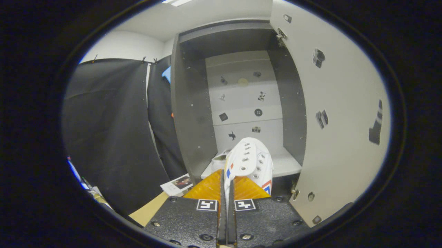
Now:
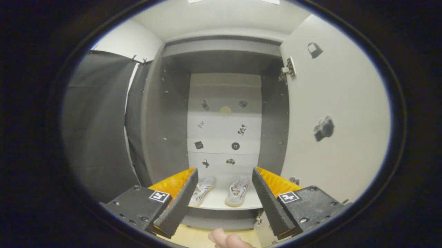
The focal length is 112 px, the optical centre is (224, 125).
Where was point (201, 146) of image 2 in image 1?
[225, 117]
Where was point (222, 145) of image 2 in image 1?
[245, 113]
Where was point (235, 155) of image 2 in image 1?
[259, 122]
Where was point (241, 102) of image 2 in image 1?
[255, 73]
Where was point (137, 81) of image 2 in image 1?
[153, 78]
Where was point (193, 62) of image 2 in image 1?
[205, 46]
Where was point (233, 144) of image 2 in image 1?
[256, 110]
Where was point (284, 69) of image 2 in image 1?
[278, 36]
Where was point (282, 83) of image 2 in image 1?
[283, 47]
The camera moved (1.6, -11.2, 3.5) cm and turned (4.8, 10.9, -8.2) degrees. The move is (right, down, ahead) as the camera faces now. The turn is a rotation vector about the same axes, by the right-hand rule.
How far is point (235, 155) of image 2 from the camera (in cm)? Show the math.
In image 1: (259, 122)
Lens distortion: too large to triangulate
Estimated depth ~ 49.1 cm
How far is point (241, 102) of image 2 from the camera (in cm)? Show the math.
In image 1: (255, 73)
Lens distortion: too large to triangulate
Estimated depth ~ 47.1 cm
